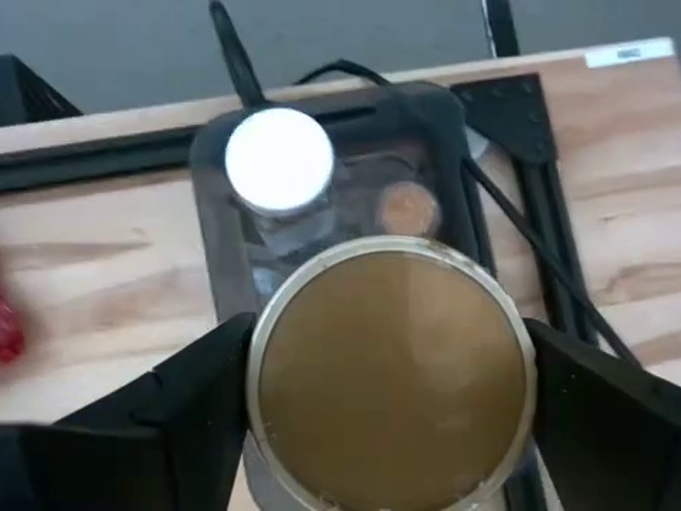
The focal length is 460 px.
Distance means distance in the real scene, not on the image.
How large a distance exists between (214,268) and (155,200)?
10.6 centimetres

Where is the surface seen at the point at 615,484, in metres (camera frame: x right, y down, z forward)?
(0.042, 0.035, 0.069)

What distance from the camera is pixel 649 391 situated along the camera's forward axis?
0.069m

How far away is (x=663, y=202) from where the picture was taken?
324 millimetres

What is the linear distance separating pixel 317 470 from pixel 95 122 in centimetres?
28.8

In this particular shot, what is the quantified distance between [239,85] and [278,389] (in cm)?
23.0

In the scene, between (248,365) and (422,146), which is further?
(422,146)

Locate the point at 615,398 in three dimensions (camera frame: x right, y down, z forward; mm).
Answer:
(41, 22, 69)

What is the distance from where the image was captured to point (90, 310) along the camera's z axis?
0.291 m

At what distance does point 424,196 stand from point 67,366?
0.240 metres

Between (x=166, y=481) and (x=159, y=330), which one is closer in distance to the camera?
(x=166, y=481)

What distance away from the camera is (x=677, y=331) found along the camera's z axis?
1.024 feet

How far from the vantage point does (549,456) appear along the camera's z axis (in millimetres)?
87

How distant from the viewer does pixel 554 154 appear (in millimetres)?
298

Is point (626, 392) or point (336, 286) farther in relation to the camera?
point (336, 286)

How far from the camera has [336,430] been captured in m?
0.094

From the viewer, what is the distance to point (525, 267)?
0.312 metres

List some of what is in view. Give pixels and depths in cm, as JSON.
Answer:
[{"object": "white-lidded jar", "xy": [277, 154], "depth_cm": 19.6}, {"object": "gold lid", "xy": [388, 362], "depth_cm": 9.5}]
